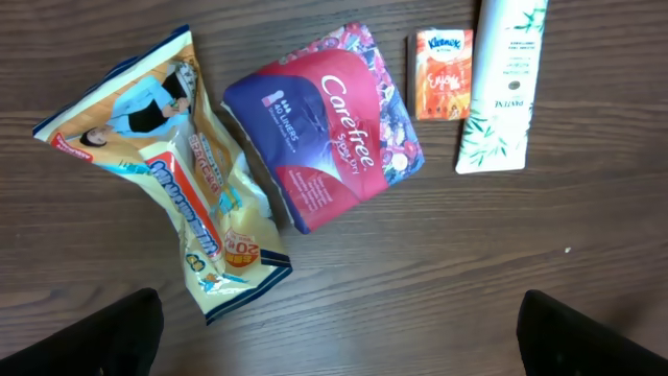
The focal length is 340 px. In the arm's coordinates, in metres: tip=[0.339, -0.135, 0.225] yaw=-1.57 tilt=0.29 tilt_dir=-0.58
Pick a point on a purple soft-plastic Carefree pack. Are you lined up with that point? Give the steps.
Purple soft-plastic Carefree pack: pixel (325, 136)
Spot straight below the gripper: (297, 185)
Gap right in the picture: about 0.021 m
Gap up in the picture: about 0.038 m
Picture right, in the arm's axes = (cos(yaw), sin(yaw)) = (cos(-1.57), sin(-1.57)) = (0.001, -1.000)
Picture up, in the arm's axes = (-sin(yaw), cos(yaw)) = (1.000, 0.001)
Move = gap right * picture right + gap up * picture up = 0.021 * (0.001, -1.000) + 0.038 * (1.000, 0.001) = (0.038, -0.021) m
Target = tip + move = (0.339, -0.135) + (0.038, -0.021) = (0.377, -0.156) m
Distance to move = sqrt(0.038^2 + (-0.021)^2) = 0.043 m
Lined up (within 0.02 m)? 0.043 >= 0.02, so no
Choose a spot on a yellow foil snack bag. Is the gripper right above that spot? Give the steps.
Yellow foil snack bag: pixel (188, 179)
Spot straight below the gripper: (297, 185)
Gap right in the picture: about -0.075 m
Gap up in the picture: about 0.010 m
Picture right, in the arm's axes = (cos(yaw), sin(yaw)) = (cos(-1.57), sin(-1.57)) = (0.001, -1.000)
Picture up, in the arm's axes = (-sin(yaw), cos(yaw)) = (1.000, 0.001)
Move = gap right * picture right + gap up * picture up = -0.075 * (0.001, -1.000) + 0.010 * (1.000, 0.001) = (0.010, 0.075) m
Target = tip + move = (0.339, -0.135) + (0.010, 0.075) = (0.349, -0.060) m
Distance to move = sqrt(0.010^2 + 0.075^2) = 0.076 m
Lined up (within 0.02 m)? 0.076 >= 0.02, so no
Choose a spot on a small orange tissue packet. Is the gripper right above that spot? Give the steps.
Small orange tissue packet: pixel (444, 72)
Spot straight below the gripper: (297, 185)
Gap right in the picture: about 0.130 m
Gap up in the picture: about 0.091 m
Picture right, in the arm's axes = (cos(yaw), sin(yaw)) = (cos(-1.57), sin(-1.57)) = (0.001, -1.000)
Picture up, in the arm's axes = (-sin(yaw), cos(yaw)) = (1.000, 0.001)
Move = gap right * picture right + gap up * picture up = 0.130 * (0.001, -1.000) + 0.091 * (1.000, 0.001) = (0.091, -0.130) m
Target = tip + move = (0.339, -0.135) + (0.091, -0.130) = (0.430, -0.265) m
Distance to move = sqrt(0.091^2 + (-0.130)^2) = 0.159 m
Lined up (within 0.02 m)? 0.159 >= 0.02, so no
